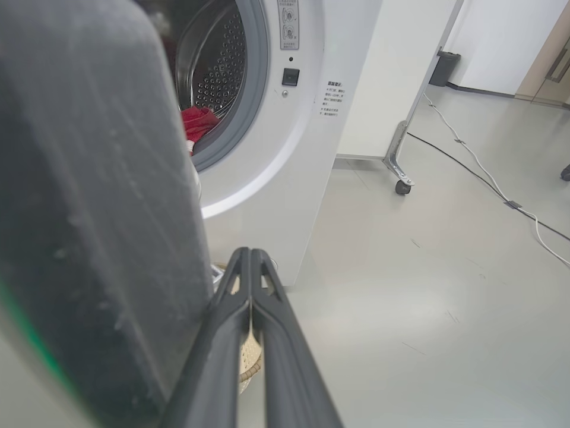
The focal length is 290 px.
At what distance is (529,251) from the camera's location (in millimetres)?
1005

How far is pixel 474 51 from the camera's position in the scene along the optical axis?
277.4 centimetres

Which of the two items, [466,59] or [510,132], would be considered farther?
[466,59]

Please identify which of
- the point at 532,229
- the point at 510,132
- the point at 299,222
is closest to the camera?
the point at 299,222

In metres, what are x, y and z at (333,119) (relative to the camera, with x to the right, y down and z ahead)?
(0.069, -0.133, 0.426)

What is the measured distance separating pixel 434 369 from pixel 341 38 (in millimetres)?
618

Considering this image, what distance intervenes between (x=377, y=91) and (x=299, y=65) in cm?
76.1

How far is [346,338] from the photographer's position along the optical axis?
608 millimetres

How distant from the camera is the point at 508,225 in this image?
1.113 m

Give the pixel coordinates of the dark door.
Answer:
(54, 207)

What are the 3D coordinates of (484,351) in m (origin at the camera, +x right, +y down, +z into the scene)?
(0.438, 0.302, 0.646)

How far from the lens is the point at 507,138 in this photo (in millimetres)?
2014

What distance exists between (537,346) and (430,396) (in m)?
0.351

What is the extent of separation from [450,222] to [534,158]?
46.42 inches

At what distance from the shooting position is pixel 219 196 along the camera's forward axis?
1.553 ft

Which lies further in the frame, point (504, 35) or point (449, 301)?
point (504, 35)

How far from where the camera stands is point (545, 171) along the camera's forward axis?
165.6 centimetres

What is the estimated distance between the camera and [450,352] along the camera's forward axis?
2.062 feet
